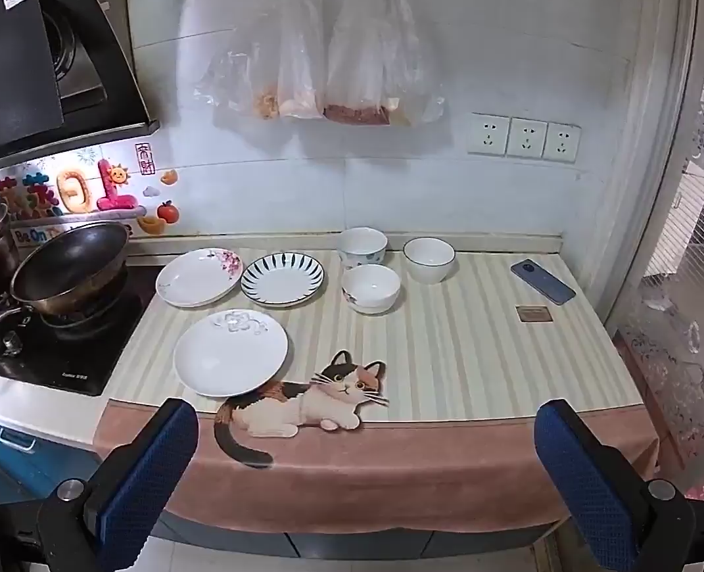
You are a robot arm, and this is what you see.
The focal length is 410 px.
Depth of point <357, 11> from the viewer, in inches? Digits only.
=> 24.0
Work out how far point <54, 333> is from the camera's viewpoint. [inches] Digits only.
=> 29.0
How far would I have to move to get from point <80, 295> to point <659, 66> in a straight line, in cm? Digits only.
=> 119.9
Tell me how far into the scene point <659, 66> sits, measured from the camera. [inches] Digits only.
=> 20.3
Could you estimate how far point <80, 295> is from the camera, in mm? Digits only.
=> 659
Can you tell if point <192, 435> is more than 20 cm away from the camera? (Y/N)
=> N.
